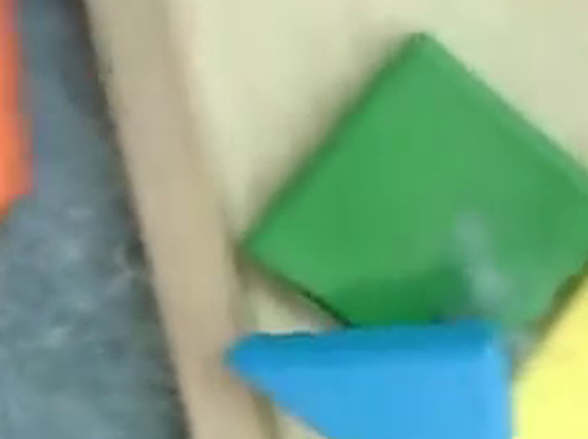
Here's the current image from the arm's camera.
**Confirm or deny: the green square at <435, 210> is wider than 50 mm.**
No

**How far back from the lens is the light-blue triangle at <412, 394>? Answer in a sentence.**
The camera is 143 mm from the light-blue triangle at <412, 394>.

